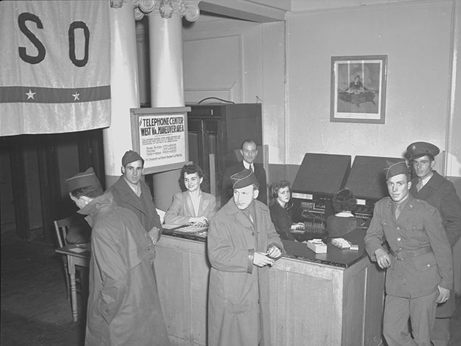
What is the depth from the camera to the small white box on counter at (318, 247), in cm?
449.6
